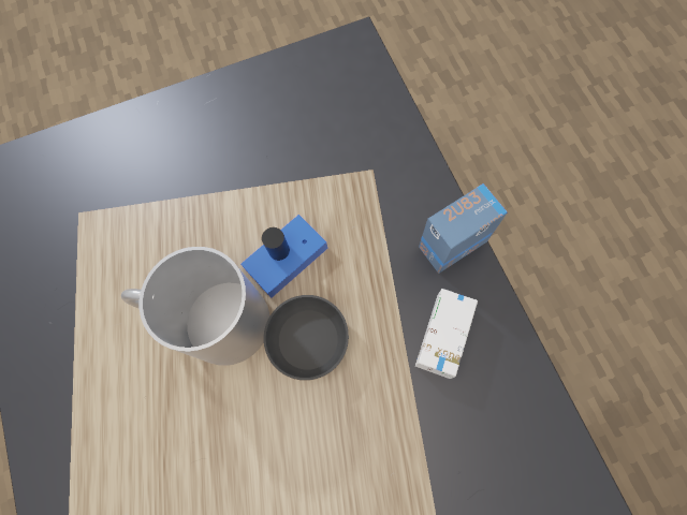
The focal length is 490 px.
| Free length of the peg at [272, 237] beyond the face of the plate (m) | 0.039 m |
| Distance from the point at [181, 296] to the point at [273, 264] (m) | 0.097 m |
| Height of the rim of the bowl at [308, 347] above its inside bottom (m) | 0.020 m |
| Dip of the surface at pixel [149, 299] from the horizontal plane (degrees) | 90° |
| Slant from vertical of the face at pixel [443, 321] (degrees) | 90° |
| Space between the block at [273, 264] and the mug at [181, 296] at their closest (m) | 0.005 m |
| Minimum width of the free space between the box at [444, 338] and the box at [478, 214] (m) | 0.024 m |
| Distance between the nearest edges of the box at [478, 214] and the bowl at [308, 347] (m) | 0.112 m |
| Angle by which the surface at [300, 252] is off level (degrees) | 0° |
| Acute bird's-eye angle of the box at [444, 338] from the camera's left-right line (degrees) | 70° |
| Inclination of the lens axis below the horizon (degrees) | 72° |
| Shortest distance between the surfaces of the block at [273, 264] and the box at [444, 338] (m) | 0.129 m |
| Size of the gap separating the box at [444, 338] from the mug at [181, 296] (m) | 0.156 m |
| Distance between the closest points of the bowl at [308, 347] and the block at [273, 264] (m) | 0.020 m |
